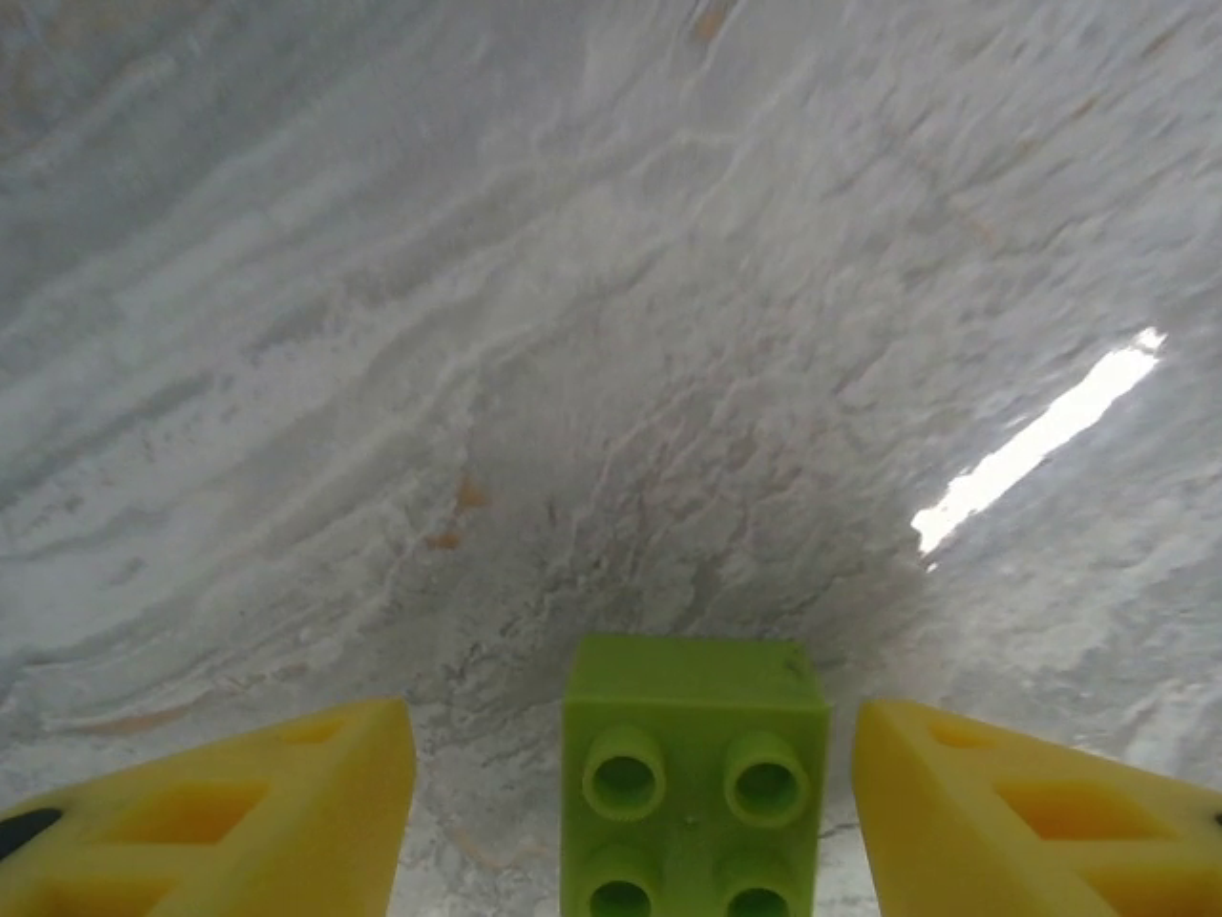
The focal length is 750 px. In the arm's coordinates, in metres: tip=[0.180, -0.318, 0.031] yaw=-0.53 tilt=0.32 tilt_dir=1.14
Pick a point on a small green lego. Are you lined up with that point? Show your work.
Small green lego: at (694, 736)
Where the gripper would land: (630, 741)
Offset right in the image ≈ 0.007 m
Offset up in the image ≈ 0.003 m
Image right, in the arm's axes = (cos(yaw), sin(yaw)) = (cos(-0.53), sin(-0.53)) = (0.863, -0.506)
Image up, in the arm's axes = (-sin(yaw), cos(yaw)) = (0.506, 0.863)
Move = offset right × image right + offset up × image up = 0.007 × (0.863, -0.506) + 0.003 × (0.506, 0.863) = (0.008, -0.001) m
New position = tip + move = (0.180, -0.318) + (0.008, -0.001) = (0.188, -0.319) m
Distance to move = √(0.008² + (-0.001)²) = 0.008 m
Lined up (within 0.02 m)? 0.008 < 0.02, so yes
